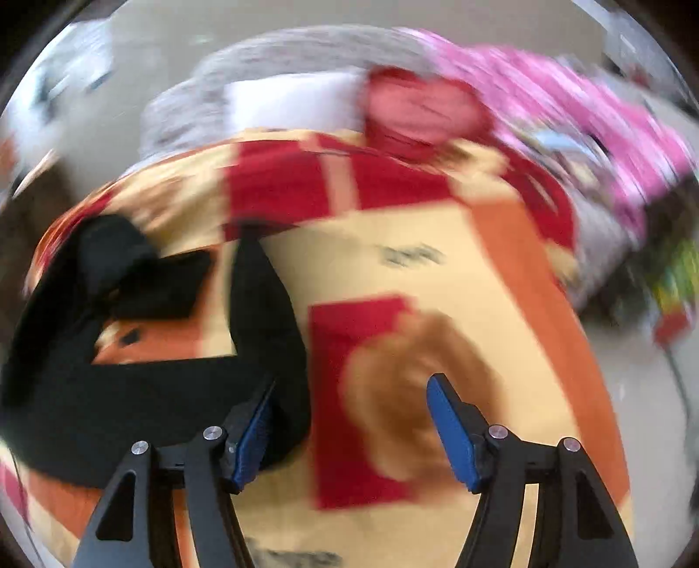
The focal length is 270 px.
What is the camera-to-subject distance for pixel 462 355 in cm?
18.0

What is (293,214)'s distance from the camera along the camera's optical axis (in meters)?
0.271

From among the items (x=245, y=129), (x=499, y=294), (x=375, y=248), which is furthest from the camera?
(x=245, y=129)

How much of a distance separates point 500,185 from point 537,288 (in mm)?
149

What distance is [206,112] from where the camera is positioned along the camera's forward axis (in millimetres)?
634

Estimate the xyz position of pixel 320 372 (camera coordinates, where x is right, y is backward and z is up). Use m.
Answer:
(-0.020, -0.176, -0.042)

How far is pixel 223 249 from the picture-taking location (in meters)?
0.260

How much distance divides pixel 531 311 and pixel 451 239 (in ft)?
0.356

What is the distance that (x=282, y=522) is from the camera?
0.368 ft

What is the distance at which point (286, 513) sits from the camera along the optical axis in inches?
4.57

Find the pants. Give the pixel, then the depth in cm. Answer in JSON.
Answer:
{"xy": [131, 393], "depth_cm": 15.1}

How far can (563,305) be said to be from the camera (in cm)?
19.9

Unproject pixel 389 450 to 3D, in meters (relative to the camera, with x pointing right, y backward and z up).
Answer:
(0.023, -0.143, -0.083)

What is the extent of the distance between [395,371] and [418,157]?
0.675 m

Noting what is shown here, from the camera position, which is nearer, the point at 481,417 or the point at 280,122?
the point at 481,417

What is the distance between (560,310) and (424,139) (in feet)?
2.103

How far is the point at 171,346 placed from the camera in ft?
0.613

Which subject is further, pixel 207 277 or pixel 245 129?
pixel 245 129
